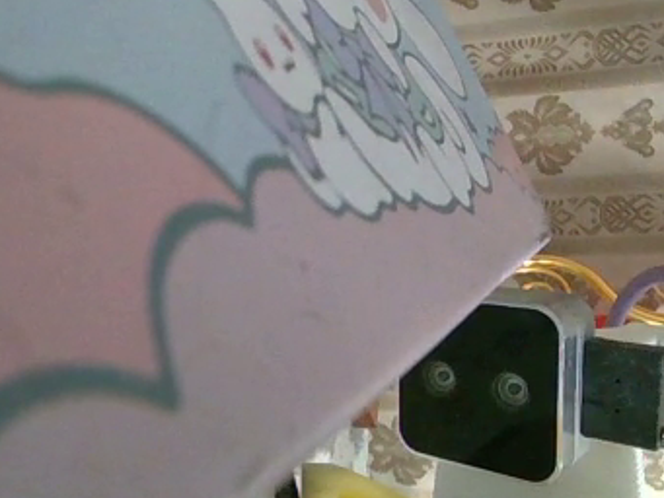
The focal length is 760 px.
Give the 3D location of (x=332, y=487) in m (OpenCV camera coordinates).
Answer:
(0.000, 0.027, 0.086)

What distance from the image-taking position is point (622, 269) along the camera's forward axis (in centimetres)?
67.4

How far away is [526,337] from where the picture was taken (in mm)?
180

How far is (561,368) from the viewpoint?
0.18 m

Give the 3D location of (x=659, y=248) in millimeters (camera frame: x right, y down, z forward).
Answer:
(269, -1, 667)

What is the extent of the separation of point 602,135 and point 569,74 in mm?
58

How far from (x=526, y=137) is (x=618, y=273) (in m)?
0.14

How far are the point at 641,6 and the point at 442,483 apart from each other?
56.7 centimetres

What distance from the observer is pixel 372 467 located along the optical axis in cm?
72.6

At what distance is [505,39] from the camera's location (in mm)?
683

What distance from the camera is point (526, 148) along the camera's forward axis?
2.249 ft

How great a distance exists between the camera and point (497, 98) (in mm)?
687

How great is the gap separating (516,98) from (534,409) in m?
0.54

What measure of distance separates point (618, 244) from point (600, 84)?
13.6 cm

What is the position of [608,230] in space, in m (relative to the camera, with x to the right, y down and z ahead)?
(0.231, -0.016, 0.675)

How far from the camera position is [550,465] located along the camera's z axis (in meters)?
0.18

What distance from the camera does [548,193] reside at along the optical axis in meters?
0.68
